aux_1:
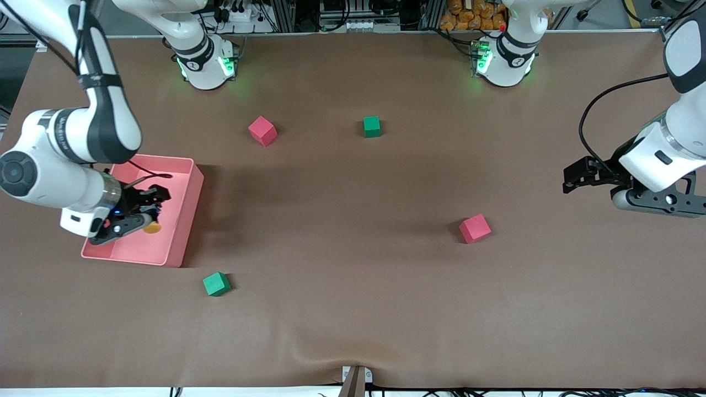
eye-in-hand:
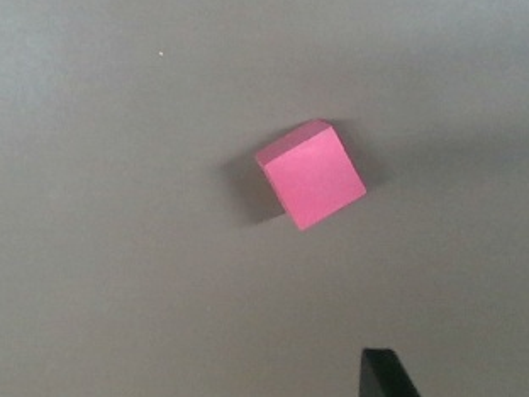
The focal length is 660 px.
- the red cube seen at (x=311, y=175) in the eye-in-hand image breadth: 6.3 cm.
